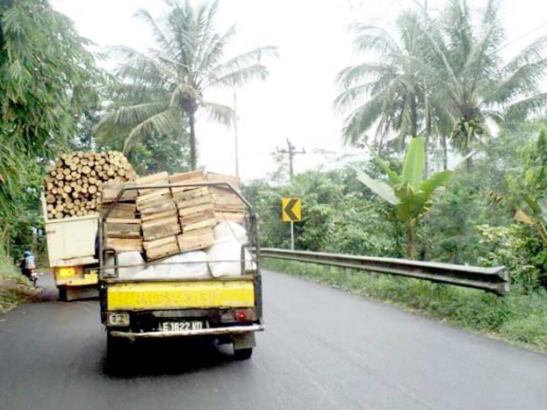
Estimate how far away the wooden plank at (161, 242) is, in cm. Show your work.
Edge pixels: (143, 246), (176, 239)
Actual span ≈ 39.2 cm
Apparent span = √((176 − 143)² + (246 − 239)²) = 34 px
Focal length ≈ 610 px
Distance from the camera = focal length × actual span ÷ apparent span = 610 × 39.2 ÷ 34 = 703.3 cm
